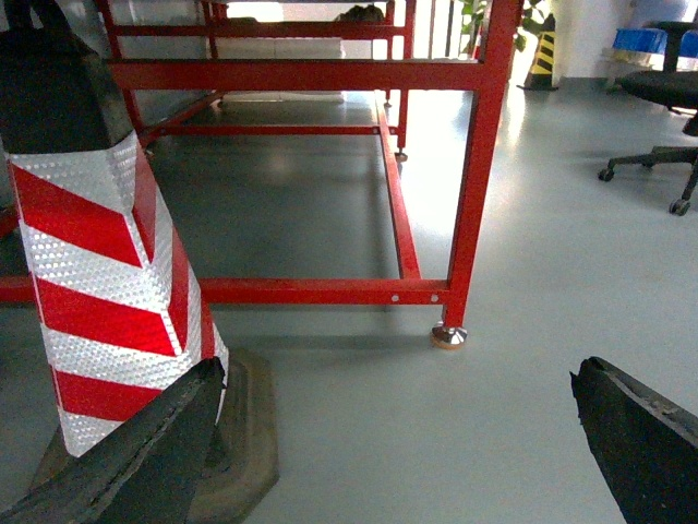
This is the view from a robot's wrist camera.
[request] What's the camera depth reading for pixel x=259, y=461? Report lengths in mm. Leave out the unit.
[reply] 695
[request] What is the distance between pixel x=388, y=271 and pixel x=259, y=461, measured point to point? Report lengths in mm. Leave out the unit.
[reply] 690
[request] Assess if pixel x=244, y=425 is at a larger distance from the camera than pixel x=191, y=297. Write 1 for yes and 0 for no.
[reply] 1
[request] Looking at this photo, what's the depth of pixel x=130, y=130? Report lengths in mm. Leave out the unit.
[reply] 479
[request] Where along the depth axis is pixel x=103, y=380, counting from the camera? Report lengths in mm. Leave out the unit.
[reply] 539
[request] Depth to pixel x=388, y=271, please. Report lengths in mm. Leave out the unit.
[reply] 1262
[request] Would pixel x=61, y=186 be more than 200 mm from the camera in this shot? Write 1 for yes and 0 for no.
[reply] 1
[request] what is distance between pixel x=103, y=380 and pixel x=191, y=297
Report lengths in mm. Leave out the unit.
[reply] 148
